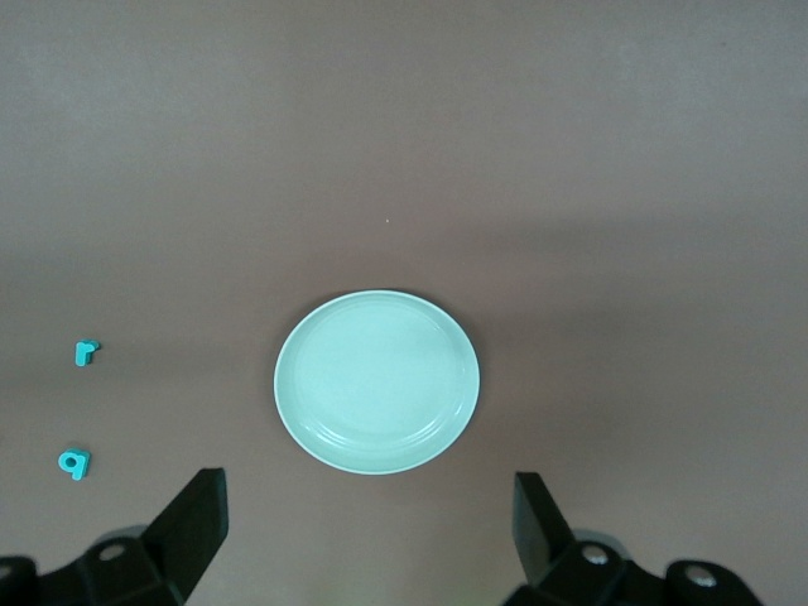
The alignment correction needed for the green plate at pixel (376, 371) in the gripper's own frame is 1.7 cm to the left and 4.6 cm down.
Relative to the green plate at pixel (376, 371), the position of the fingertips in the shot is lower.
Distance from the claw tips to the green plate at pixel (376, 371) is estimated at 33.0 cm.
